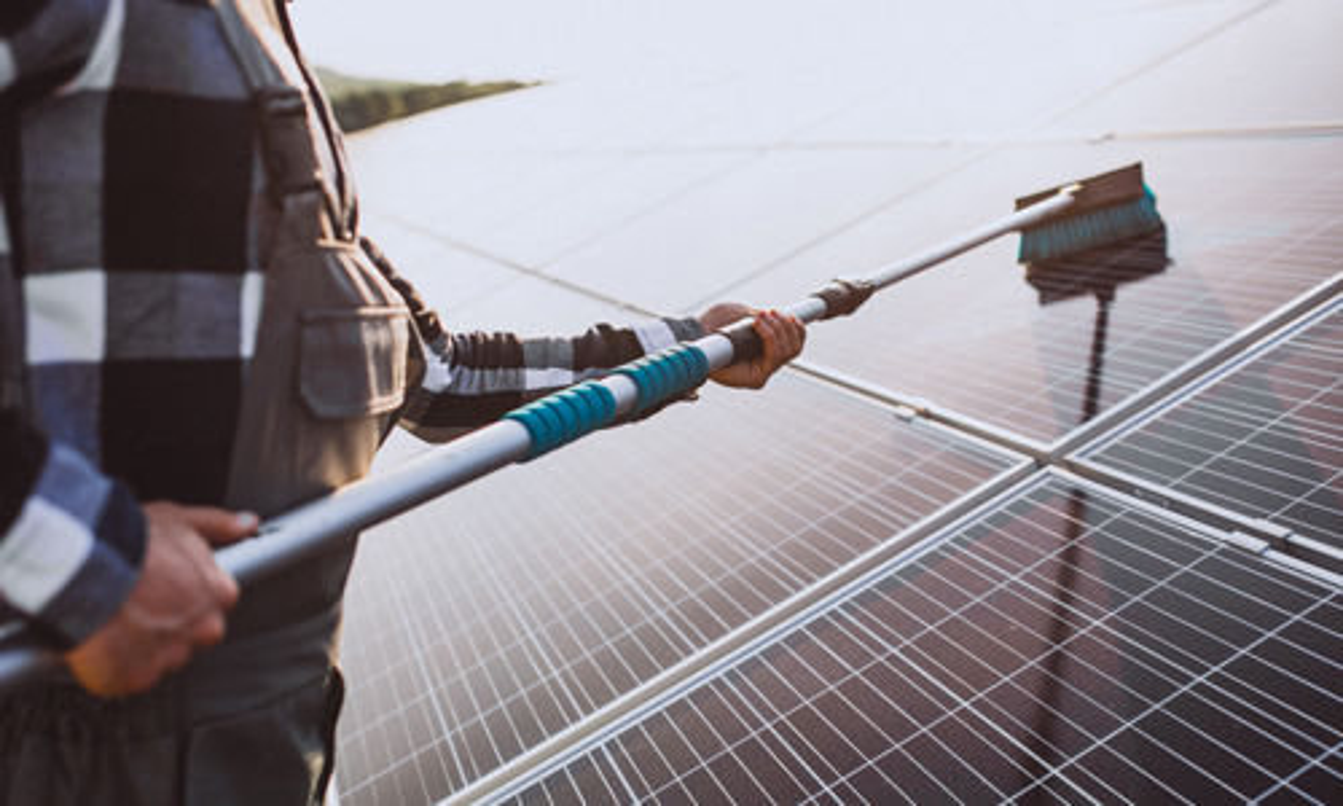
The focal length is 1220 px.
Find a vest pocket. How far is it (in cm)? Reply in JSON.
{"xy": [353, 361], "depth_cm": 101.9}
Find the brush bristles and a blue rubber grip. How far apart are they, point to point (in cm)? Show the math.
Brush bristles: at (1089, 229), depth ≈ 175.0 cm
Blue rubber grip: at (565, 417), depth ≈ 108.9 cm
Difference in the image plane ≈ 74.1 cm
Depth difference = 175.0 - 108.9 = 66.1 cm
Total distance = √(difference in the image plane² + depth difference²) = √(74.1² + 66.1²) = 99.3 cm
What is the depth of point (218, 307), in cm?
95.1
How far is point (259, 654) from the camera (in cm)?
104.5
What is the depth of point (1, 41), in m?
0.825
